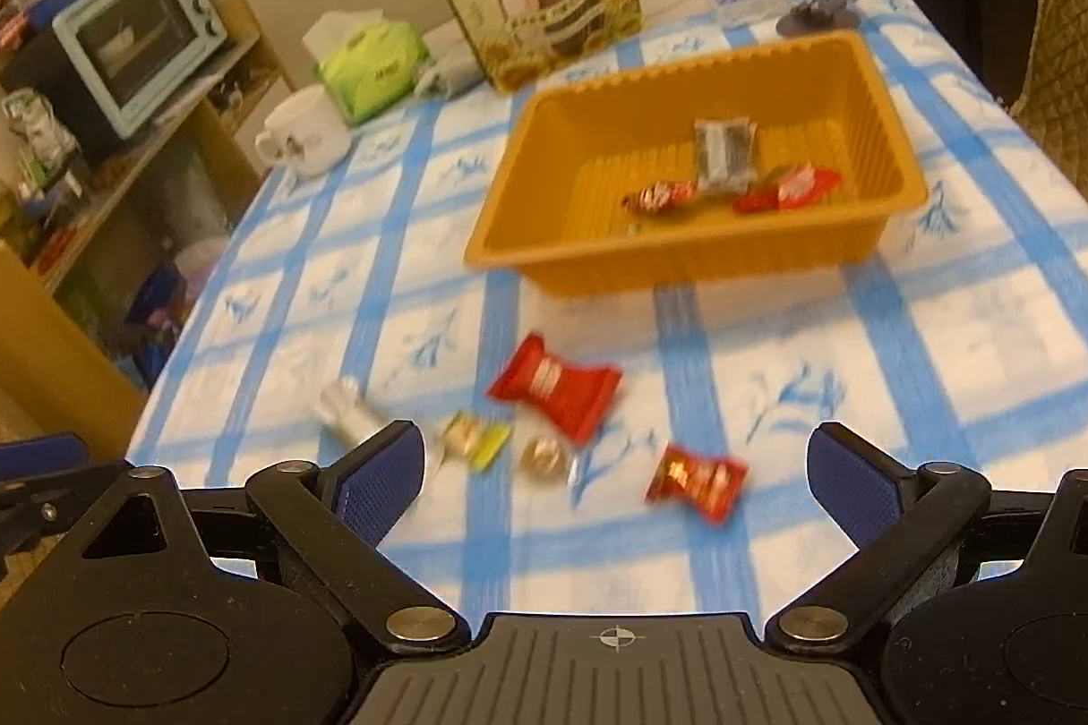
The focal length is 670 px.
the tray-the red packet at (575, 396) closer to camera: the red packet
true length of the tray: 10.9 inches
